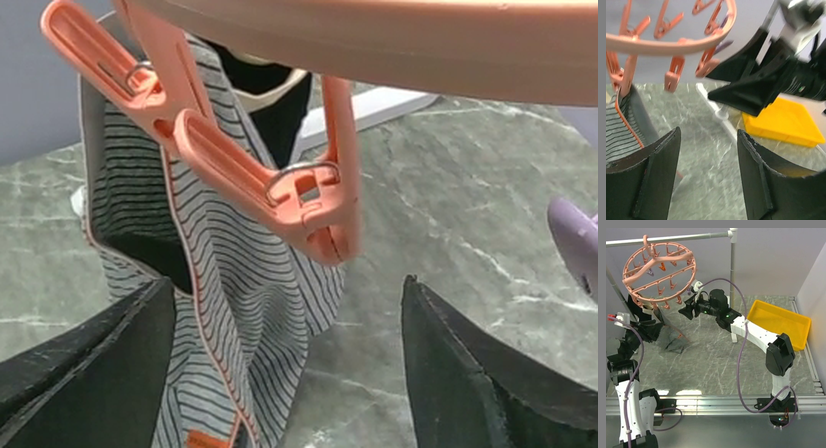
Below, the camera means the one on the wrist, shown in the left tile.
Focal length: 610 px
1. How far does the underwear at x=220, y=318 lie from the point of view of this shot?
Approximately 28.5 cm.
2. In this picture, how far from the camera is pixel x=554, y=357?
Approximately 45.0 cm.
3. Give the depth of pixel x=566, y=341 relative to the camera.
Approximately 45.7 cm.
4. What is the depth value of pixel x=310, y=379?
Approximately 45.0 cm.
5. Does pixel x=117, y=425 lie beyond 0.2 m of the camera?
Nope.
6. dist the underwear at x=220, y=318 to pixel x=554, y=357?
Approximately 28.8 cm.
